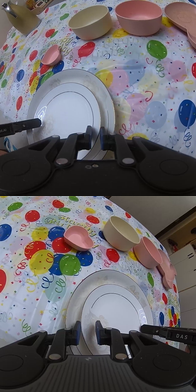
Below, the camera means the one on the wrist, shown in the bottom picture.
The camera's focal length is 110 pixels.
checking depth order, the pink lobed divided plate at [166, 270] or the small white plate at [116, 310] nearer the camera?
the small white plate
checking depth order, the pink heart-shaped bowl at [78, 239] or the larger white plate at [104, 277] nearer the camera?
the larger white plate
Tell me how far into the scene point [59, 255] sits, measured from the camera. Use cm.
20.7 centimetres
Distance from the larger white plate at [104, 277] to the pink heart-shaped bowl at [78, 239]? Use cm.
11.9 centimetres
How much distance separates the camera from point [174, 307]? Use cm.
42.7 centimetres
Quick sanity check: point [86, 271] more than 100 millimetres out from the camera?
yes
